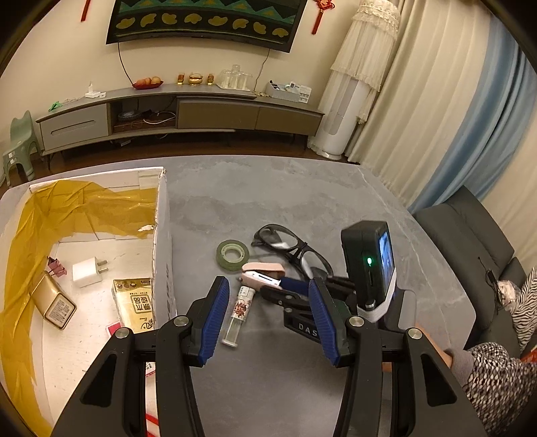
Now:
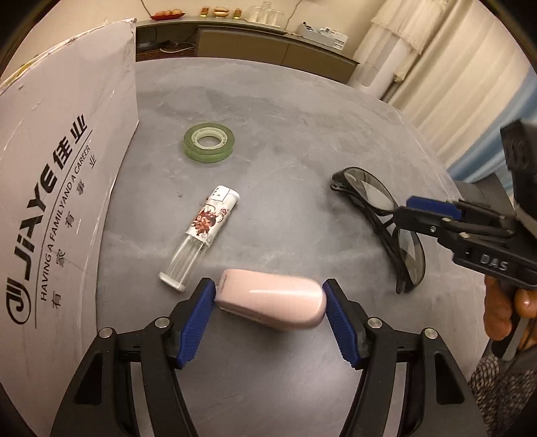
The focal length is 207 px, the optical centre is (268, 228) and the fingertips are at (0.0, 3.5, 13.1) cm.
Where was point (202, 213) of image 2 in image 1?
[237, 304]
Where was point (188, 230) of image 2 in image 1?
[232, 315]
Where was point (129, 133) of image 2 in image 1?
[171, 250]
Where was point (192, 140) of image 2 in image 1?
[222, 255]
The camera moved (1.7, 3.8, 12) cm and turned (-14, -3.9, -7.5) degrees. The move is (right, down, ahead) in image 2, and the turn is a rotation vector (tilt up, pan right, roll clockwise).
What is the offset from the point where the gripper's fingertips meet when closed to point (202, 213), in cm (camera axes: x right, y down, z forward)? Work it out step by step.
Match in image 1: (237, 304)
Lens distortion: small
Corrected for the turn = (237, 304) rotated by (14, 3.9, 7.5) degrees = (247, 247)
Shift in x = 247 − 202 = 45 px
Pixels from centre = 247 − 268 = -21 px
Depth = (focal length × move right − pixels from centre × move ahead) / shift = (207 × 1.7 − (-21) × 12) / 45 = (351.9 − (-252)) / 45 = 603.9 / 45 = 13.4 cm
Right of the camera ≈ -4.5 cm
Down from the camera ≈ -1.0 cm
Offset = (right, down, depth) − fingertips = (-4.5, -1.0, 13.4) − (0.0, 3.5, 13.1) = (-4.5, -4.5, 0.3) cm
If I closed now, would that point be between the fingertips? no
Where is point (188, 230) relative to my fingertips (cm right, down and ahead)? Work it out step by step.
Match in image 1: (232, 315)
Lens distortion: small
Corrected for the turn = (232, 315) rotated by (14, 3.9, 7.5) degrees = (241, 256)
Shift in x = 241 − 188 = 53 px
Pixels from centre = 241 − 268 = -27 px
Depth = (focal length × move right − pixels from centre × move ahead) / shift = (207 × 1.7 − (-27) × 12) / 53 = (351.9 − (-324)) / 53 = 675.9 / 53 = 12.8 cm
Right of the camera ≈ -5.2 cm
Down from the camera ≈ 0.2 cm
Offset = (right, down, depth) − fingertips = (-5.2, 0.2, 12.8) − (0.0, 3.5, 13.1) = (-5.2, -3.3, -0.3) cm
If I closed now, would that point be between the fingertips? no
